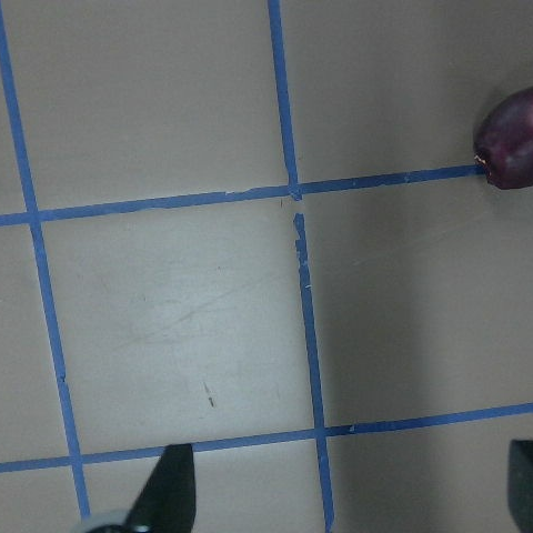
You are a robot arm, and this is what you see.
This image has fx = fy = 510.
end effector to the dark maroon apple axial:
0.276m
hand lateral shift for the dark maroon apple:
right 0.165m
